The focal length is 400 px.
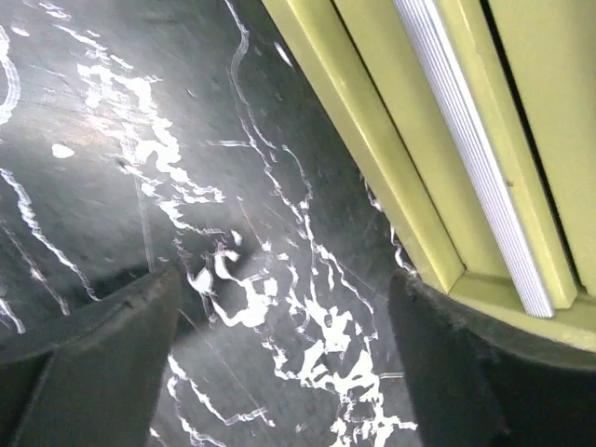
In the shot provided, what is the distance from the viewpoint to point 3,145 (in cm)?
13.1

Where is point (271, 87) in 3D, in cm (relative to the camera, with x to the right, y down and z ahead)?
(-1.2, -6.2, 18.4)

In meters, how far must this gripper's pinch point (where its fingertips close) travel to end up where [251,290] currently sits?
0.043

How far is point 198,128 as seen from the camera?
167mm

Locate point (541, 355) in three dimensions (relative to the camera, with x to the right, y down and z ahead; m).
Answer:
(0.043, 0.023, 0.072)

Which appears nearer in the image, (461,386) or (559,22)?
(461,386)

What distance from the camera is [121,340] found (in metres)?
0.098

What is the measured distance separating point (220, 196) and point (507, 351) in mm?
129

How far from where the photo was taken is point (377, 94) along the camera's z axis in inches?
7.67

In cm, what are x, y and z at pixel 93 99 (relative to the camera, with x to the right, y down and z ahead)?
(-7.5, -4.5, 14.5)

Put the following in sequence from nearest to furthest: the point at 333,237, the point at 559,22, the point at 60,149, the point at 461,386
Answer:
the point at 461,386 → the point at 559,22 → the point at 60,149 → the point at 333,237

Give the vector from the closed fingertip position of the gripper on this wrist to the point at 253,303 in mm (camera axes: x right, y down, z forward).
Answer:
(-15, 18, 39)

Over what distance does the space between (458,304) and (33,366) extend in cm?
9.5

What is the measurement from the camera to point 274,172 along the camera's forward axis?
0.188m

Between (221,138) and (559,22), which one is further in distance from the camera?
(221,138)

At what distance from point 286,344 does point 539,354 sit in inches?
5.61

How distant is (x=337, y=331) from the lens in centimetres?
21.8

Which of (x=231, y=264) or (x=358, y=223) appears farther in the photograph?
(x=358, y=223)

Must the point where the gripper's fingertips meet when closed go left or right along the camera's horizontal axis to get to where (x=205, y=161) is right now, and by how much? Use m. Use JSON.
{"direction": "left", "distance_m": 0.033}

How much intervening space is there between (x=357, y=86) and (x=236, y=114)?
0.058 m

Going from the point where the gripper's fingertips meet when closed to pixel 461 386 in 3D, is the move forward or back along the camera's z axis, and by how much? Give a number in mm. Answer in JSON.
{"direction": "back", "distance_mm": 61}

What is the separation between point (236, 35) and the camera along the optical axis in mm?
173

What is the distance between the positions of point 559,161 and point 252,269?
0.431 feet

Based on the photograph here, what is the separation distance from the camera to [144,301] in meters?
0.114

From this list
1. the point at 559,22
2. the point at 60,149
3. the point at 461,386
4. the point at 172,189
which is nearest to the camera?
the point at 461,386

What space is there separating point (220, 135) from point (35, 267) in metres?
0.087

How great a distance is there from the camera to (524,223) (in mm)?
167
